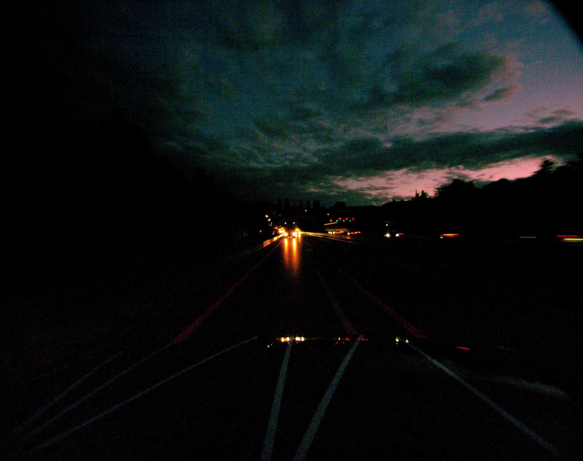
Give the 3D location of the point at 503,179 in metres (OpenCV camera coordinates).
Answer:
(49.18, -12.30, 47.74)

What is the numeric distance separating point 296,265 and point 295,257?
2847 millimetres

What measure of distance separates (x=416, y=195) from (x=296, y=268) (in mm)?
77193

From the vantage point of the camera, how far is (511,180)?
4749cm

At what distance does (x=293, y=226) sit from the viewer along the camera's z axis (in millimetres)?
46623

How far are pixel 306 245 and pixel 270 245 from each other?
448 cm

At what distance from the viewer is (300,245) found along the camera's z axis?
71.5 feet

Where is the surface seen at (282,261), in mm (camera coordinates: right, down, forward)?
(-550, 1564, 11208)

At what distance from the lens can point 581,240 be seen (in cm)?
2023

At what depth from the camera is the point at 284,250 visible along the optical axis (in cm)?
1742

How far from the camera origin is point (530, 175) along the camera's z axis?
38913 mm

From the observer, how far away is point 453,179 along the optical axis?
58974mm

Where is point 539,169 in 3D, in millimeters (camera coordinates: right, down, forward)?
(45447, -11682, 37662)

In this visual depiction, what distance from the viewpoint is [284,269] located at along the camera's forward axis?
885cm

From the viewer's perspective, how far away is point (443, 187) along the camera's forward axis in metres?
67.9
